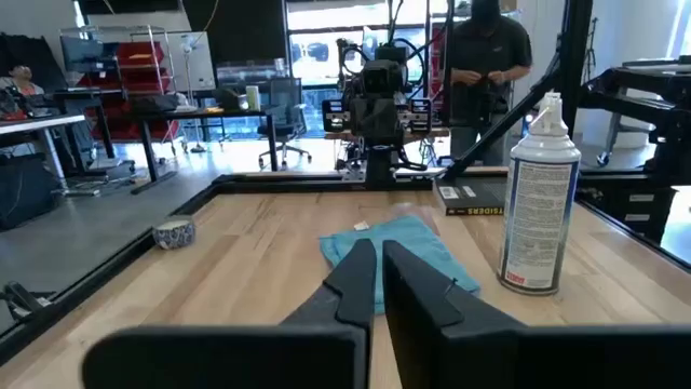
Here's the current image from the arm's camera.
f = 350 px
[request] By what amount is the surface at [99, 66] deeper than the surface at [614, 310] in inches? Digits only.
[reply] 149.2
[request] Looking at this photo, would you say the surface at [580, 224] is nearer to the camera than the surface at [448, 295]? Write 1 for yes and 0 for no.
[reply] 0
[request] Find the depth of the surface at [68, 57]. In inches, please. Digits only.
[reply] 156.2
